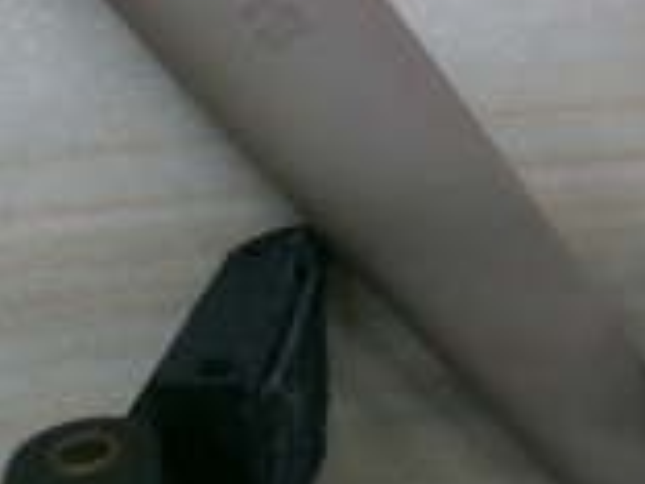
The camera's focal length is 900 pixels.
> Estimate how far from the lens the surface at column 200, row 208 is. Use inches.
4.5
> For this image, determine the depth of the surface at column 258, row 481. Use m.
0.071
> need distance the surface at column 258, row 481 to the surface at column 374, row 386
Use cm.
4.7
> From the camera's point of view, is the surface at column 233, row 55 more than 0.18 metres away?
No.
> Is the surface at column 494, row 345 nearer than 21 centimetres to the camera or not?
Yes.
